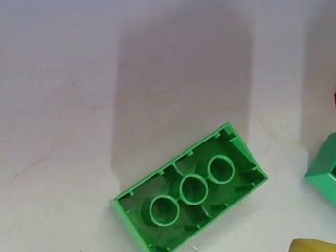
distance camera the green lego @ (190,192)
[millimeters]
Roughly 174 mm from the viewpoint.
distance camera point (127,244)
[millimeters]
Roughly 173 mm from the viewpoint.
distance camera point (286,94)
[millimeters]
Roughly 217 mm from the viewpoint.
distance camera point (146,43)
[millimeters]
Roughly 201 mm from the viewpoint.
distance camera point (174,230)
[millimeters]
Roughly 168 mm from the viewpoint.
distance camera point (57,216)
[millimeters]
Roughly 168 mm from the viewpoint.
